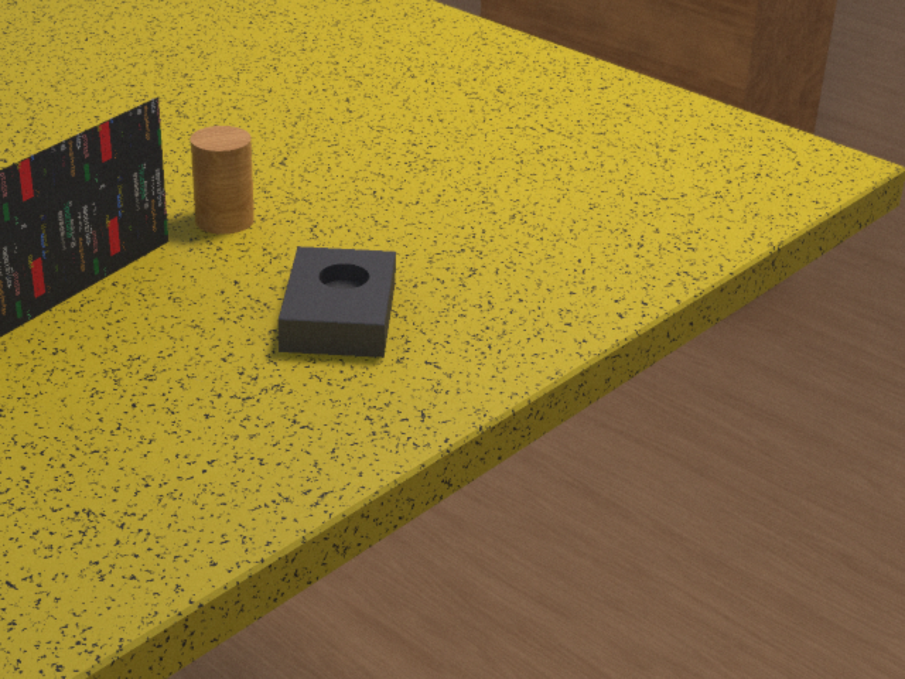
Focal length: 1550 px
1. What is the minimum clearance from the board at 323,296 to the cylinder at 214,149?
63 mm
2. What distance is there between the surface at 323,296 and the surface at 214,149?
127 mm
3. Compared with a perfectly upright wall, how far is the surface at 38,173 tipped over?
0 deg
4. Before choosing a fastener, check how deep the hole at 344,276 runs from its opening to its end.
10 mm
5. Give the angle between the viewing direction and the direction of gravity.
58 deg
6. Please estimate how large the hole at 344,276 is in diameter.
27 mm
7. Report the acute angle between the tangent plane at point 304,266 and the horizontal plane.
0 deg
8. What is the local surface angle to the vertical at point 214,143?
89 deg
